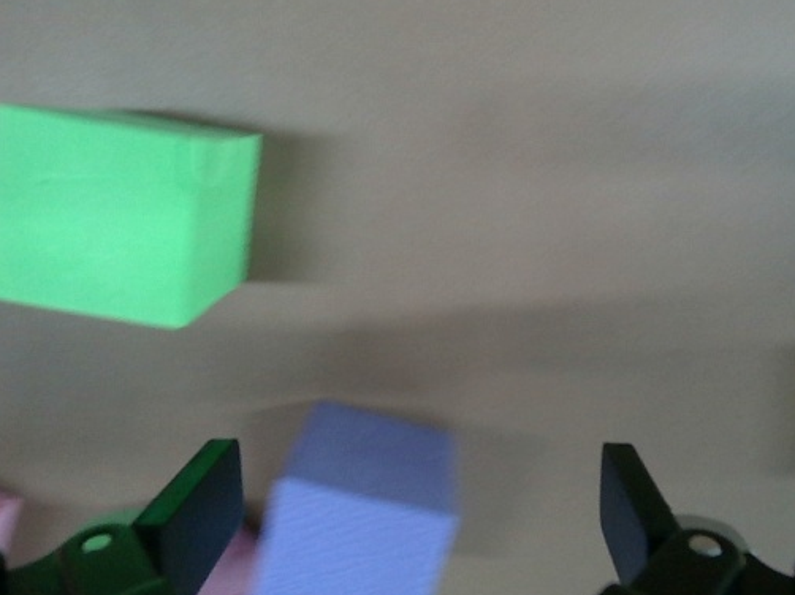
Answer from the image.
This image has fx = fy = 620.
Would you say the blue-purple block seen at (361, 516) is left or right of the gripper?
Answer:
left
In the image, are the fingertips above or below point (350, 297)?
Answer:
below
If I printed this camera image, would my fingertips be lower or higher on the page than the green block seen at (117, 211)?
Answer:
lower
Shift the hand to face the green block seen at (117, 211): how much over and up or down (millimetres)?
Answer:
93 millimeters left, then 71 millimeters up
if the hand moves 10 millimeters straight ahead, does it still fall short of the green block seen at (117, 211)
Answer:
yep
